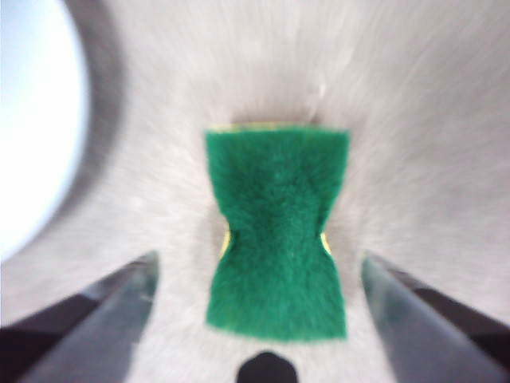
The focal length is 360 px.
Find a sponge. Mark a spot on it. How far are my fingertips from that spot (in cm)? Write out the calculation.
Where the fingertips would meet: at (261, 259), depth ≈ 13.4 cm
Sponge: at (276, 175), depth ≈ 16.6 cm
Forward = object depth - fingertip depth = 16.6 - 13.4 = 3.2 cm
Right of the fingertips ≈ 0.7 cm
Down from the fingertips ≈ -3.3 cm
Straight-line distance = √(forward² + right² + down²) = √(3.2² + 0.7² + (-3.3)²) = 4.6 cm
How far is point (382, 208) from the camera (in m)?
0.20
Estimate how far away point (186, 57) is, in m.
0.20
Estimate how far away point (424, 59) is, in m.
0.19
